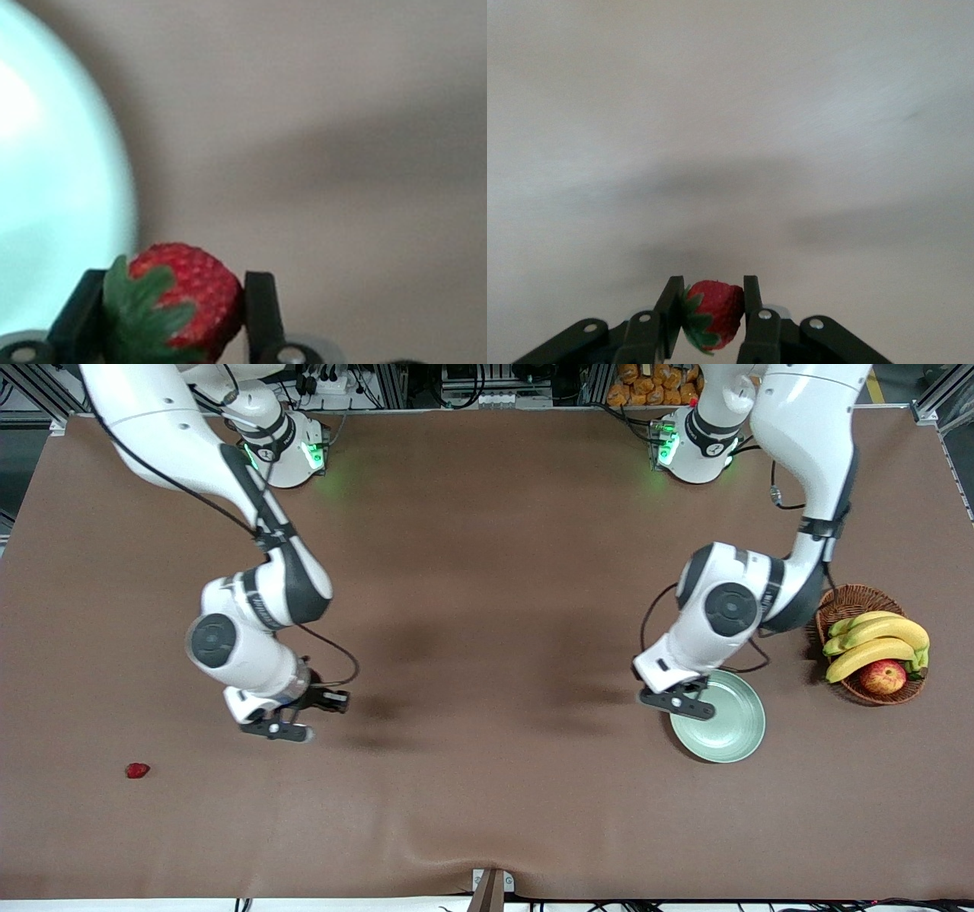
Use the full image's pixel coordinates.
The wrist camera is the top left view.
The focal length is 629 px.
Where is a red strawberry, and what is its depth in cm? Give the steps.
Location: (173, 312)
Edge pixels: (106, 318), (241, 318)
Span in the image = 241 - 106 = 135 px
Physical span: about 2.9 cm
Distance from the camera = focal length * physical span / span in the image = 629 * 2.9 / 135 = 13.5 cm
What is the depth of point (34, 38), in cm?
23.0
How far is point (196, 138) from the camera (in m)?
0.26
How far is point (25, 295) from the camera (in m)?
0.26
